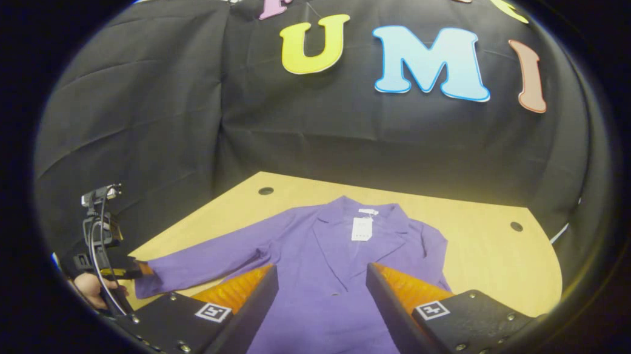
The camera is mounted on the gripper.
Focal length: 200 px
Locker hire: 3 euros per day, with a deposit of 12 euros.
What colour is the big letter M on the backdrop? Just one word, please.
Blue
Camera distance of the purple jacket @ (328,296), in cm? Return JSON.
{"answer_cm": 24.2}
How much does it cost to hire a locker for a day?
Hiring a locker costs 3 euros per day.
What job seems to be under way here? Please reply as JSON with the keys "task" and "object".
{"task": "handling or folding a garment", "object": "jacket"}
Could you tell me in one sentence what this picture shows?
A purple jacket lies spread out on a light wooden table in front of a gripper, with a black cloth and big colourful letters behind it.
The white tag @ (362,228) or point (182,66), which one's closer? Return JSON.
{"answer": "white tag @ (362,228)"}
